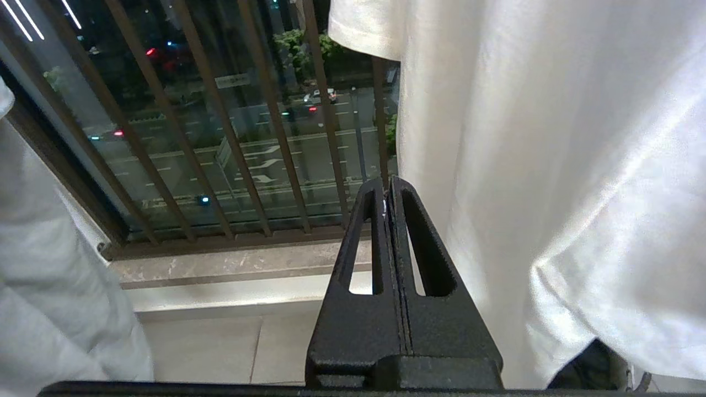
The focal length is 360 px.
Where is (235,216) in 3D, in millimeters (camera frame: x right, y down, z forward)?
(-405, 51, 1231)

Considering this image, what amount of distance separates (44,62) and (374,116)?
79.6 cm

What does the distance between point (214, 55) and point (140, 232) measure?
801 millimetres

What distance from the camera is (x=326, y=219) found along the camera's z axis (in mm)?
1252

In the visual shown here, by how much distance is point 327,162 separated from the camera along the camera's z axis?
105.6cm

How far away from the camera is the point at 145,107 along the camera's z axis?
0.919 metres

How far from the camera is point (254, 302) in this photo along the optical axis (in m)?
1.255

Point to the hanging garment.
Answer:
[551,166]

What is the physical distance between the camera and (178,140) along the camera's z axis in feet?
3.224

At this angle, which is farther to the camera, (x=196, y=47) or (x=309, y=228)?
(x=309, y=228)

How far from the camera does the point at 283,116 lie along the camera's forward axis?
0.945 m

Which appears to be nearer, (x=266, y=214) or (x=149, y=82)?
(x=149, y=82)

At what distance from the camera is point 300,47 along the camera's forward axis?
813 millimetres

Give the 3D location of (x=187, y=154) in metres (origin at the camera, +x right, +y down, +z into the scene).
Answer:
(-0.470, -0.135, 1.018)

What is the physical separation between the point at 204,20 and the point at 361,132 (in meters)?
0.447

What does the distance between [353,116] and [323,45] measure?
0.199 m

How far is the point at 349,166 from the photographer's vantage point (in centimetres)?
106.7
